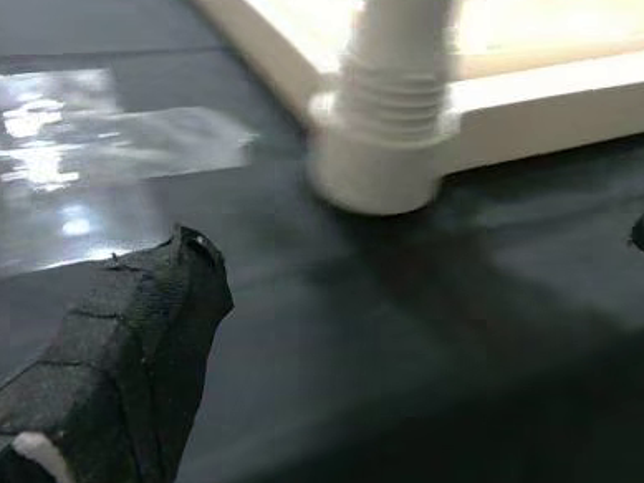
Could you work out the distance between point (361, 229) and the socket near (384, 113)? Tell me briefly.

Estimated: 4.4 centimeters.

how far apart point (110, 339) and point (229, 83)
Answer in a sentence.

It's about 27.1 centimeters.

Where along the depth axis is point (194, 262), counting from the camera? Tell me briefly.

9.5 centimeters from the camera.

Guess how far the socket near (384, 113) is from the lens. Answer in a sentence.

The camera is 22.9 centimeters from the socket near (384, 113).

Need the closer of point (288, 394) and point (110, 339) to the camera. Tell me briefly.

Closer: point (110, 339)

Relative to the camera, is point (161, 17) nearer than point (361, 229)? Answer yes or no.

No.

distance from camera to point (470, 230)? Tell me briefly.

25.2 centimeters from the camera.

